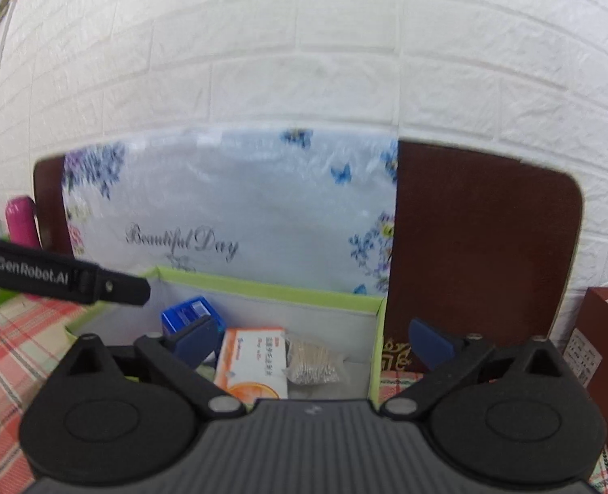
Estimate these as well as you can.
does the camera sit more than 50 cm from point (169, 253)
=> No.
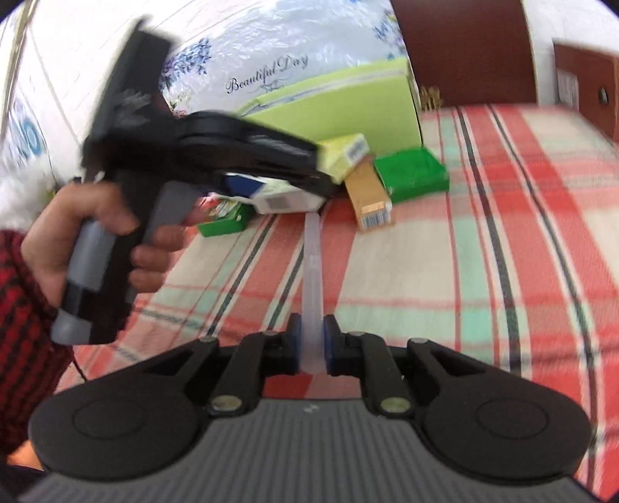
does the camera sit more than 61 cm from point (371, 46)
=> No.
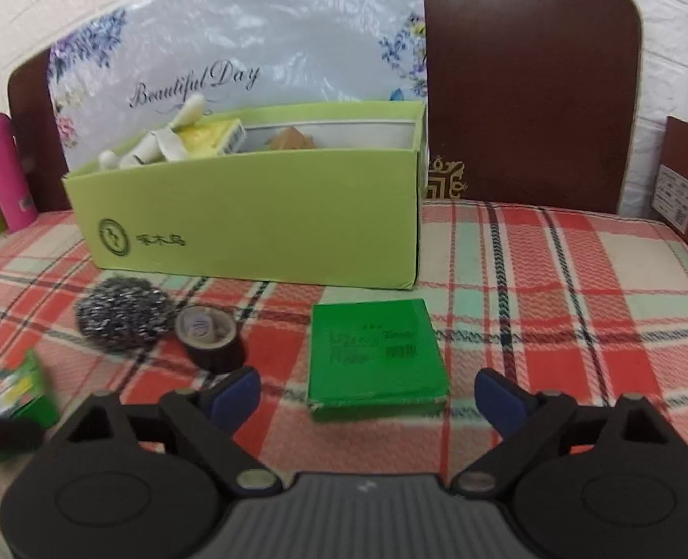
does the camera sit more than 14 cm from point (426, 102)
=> Yes.
